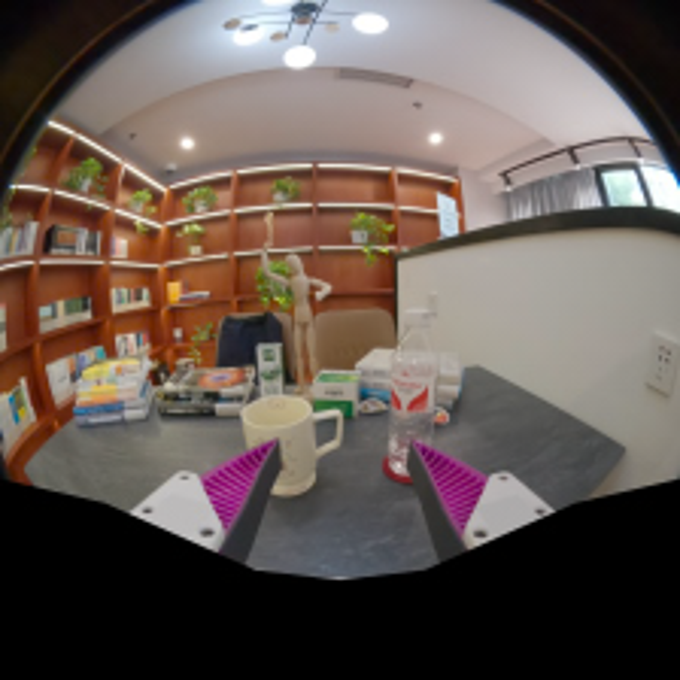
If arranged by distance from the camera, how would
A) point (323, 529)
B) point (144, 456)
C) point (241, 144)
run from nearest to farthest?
point (323, 529), point (144, 456), point (241, 144)

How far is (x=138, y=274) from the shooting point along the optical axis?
80.15 inches

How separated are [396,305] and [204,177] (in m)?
2.292

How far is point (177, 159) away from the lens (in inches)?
67.98

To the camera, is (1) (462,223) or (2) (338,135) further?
(1) (462,223)

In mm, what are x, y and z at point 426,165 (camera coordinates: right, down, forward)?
(921, -1872, 2301)

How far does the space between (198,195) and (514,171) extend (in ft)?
10.714

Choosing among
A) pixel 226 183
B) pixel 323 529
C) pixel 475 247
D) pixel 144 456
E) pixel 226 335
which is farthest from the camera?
pixel 226 183

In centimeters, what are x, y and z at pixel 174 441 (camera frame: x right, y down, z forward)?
(-30.7, 18.9, 39.2)

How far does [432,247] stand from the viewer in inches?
38.63

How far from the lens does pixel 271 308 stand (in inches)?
96.12

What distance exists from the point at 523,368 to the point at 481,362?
196 millimetres

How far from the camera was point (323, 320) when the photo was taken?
45.37 inches

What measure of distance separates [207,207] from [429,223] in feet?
7.542

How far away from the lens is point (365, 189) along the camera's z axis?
2420 mm

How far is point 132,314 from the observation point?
6.489 ft

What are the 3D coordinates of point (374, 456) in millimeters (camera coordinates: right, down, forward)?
(52, 180, 377)

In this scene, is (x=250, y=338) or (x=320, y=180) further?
(x=320, y=180)

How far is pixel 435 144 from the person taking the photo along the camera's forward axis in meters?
1.883

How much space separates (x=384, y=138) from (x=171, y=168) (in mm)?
2146

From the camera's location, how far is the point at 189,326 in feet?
8.339

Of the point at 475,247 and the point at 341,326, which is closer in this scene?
the point at 475,247

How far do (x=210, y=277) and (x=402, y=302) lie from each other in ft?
6.610
